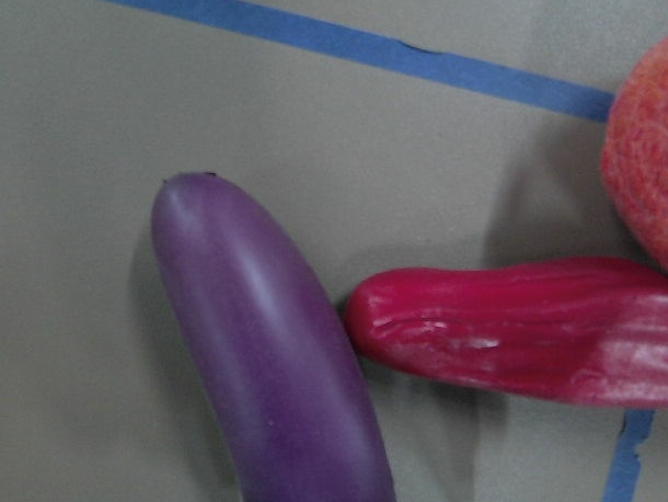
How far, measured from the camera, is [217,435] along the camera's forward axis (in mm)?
163

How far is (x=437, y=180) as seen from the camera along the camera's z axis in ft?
0.530

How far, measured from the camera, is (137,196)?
16.2 cm

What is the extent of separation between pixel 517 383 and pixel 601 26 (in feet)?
0.380

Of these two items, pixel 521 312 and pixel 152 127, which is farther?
pixel 152 127

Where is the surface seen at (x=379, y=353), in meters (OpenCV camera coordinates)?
(0.012, 0.028, 0.140)

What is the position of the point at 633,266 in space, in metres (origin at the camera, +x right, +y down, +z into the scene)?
(0.080, 0.004, 0.136)

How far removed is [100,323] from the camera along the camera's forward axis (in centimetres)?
16.2

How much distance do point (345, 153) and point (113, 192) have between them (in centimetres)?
7.5

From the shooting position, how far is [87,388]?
0.533 ft

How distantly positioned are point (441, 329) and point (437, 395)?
1.43 inches

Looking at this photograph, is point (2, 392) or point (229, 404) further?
point (2, 392)

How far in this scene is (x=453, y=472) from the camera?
16.4 centimetres

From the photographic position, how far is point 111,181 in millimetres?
161

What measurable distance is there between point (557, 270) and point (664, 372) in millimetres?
37

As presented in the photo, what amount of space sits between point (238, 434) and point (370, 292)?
0.051 meters

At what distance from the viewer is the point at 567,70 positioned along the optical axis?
0.161m

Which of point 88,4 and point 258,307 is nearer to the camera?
point 258,307

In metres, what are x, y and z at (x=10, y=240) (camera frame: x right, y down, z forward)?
(-0.103, -0.003, 0.162)

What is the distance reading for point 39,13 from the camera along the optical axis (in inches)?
6.31

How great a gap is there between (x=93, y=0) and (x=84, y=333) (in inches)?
4.17
